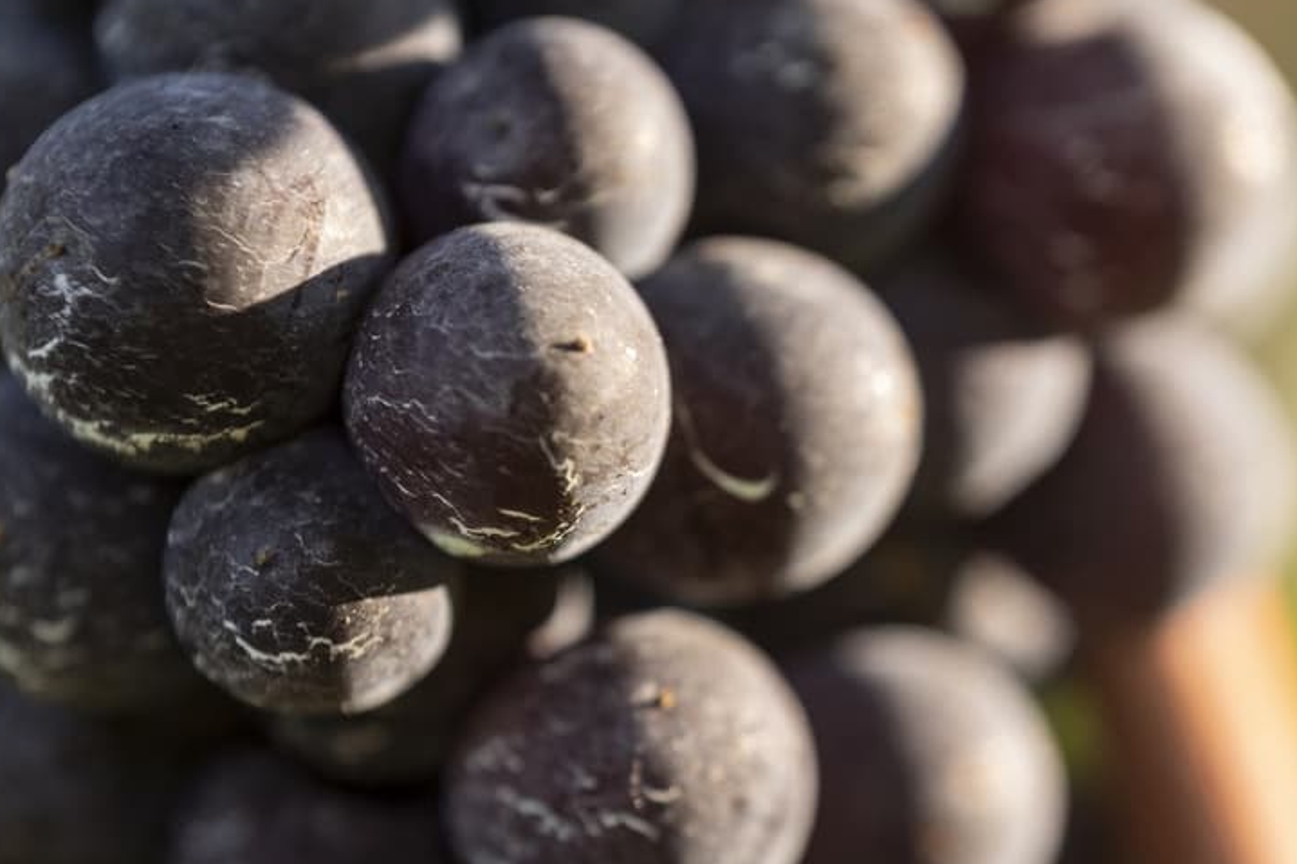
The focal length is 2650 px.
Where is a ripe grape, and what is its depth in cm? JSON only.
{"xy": [183, 269], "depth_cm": 9.1}
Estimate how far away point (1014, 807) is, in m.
0.111
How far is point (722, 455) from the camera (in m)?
0.100
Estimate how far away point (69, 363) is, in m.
0.093
